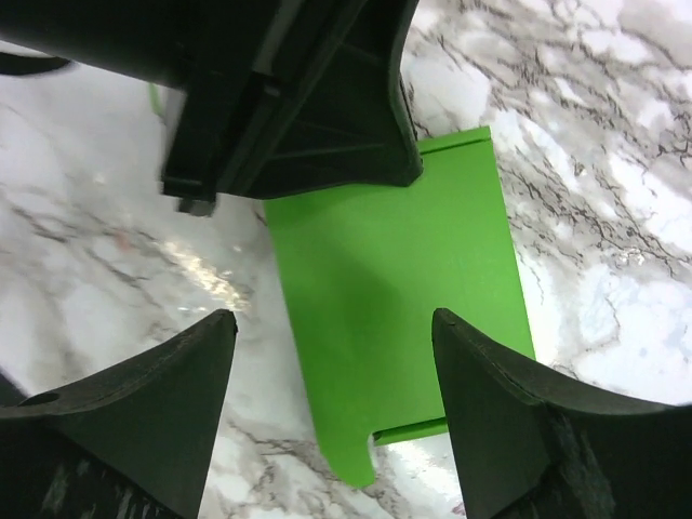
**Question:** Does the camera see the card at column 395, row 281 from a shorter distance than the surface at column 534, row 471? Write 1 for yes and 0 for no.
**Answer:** 0

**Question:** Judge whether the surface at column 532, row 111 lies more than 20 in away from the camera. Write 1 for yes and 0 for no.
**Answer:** 0

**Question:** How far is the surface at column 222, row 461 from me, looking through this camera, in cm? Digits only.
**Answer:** 21.6

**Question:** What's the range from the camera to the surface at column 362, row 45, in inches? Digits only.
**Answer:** 3.9

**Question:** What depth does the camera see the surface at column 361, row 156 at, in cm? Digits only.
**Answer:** 15.5

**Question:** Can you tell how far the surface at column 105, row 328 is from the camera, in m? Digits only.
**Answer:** 0.212

